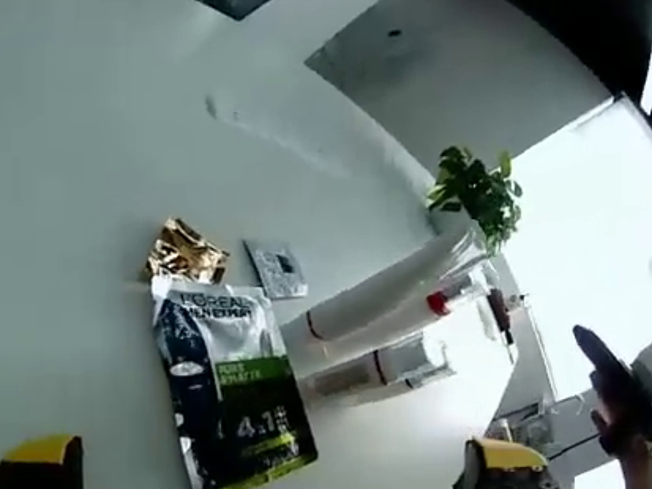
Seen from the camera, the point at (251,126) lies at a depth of 458 millimetres.
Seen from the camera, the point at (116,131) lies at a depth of 256 millimetres.
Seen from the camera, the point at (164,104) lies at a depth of 332 millimetres.
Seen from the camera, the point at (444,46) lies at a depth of 2610 millimetres.
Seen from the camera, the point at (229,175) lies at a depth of 352 millimetres.
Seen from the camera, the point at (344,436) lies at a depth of 277 millimetres.
